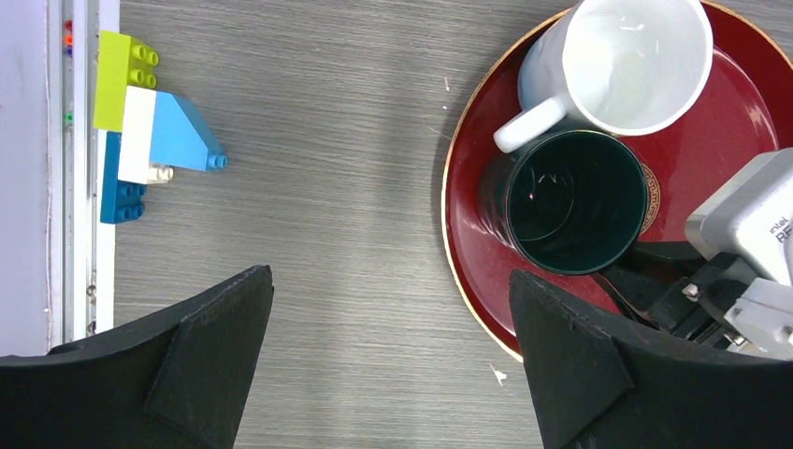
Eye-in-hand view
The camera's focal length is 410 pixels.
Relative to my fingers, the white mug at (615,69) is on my right.
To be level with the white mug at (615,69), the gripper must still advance 0.195 metres.
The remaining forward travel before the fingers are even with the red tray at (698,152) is 0.175 metres.
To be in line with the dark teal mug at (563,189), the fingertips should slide 0.132 metres to the right.
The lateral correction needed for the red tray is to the right.
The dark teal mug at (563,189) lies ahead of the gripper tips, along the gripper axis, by 0.140 metres.
